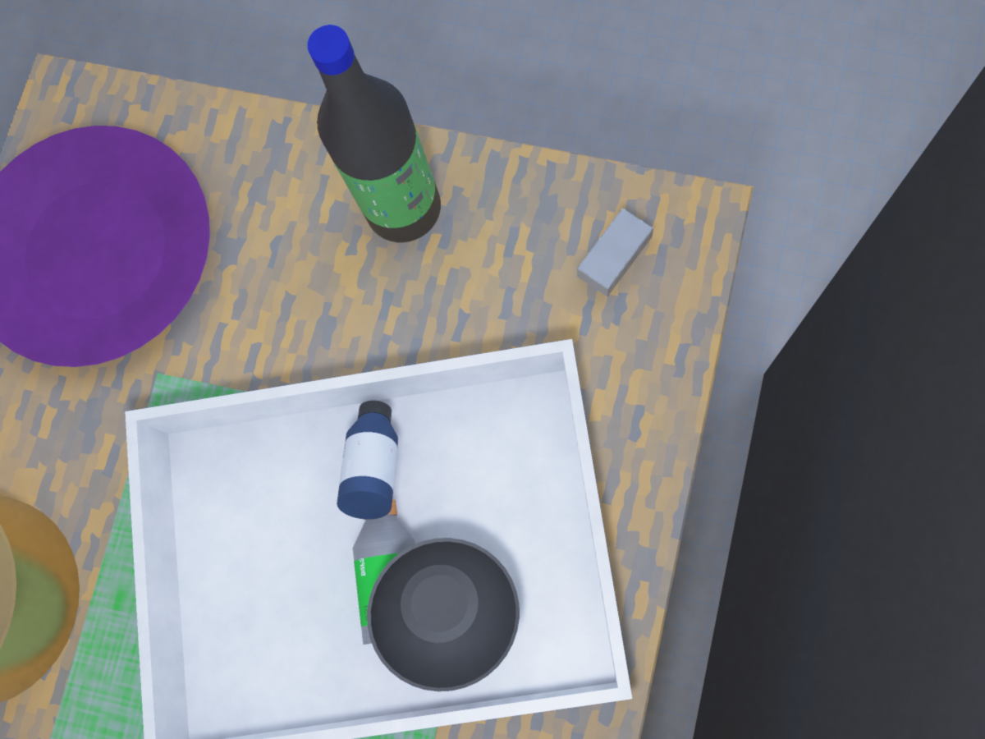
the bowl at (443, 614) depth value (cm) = 88.1
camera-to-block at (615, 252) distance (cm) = 96.8
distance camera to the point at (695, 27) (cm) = 184.1
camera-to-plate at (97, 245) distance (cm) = 104.2
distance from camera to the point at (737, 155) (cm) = 177.9
